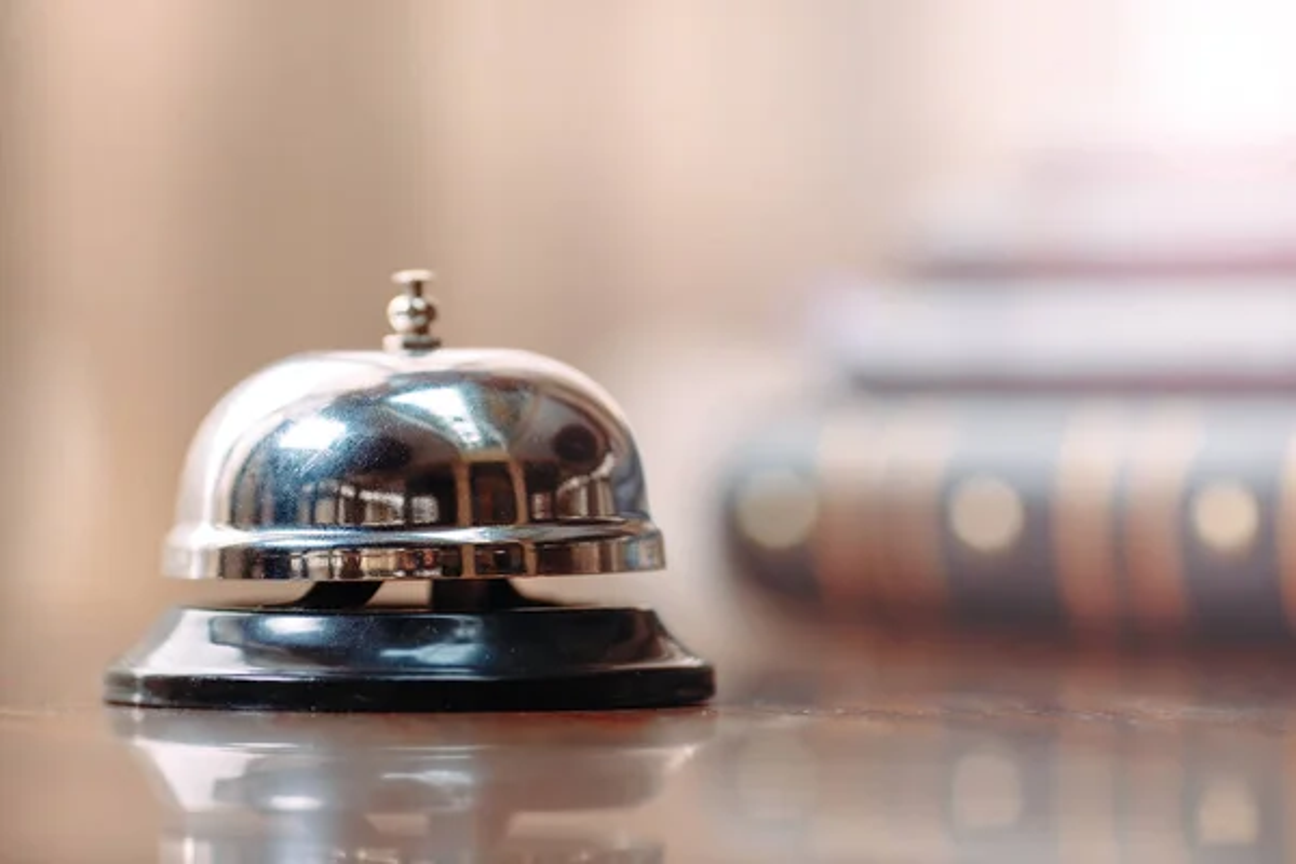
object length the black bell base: 84 millimeters
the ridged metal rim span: 70 millimeters
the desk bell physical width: 69 millimeters
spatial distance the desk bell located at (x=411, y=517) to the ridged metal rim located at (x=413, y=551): 7 millimeters
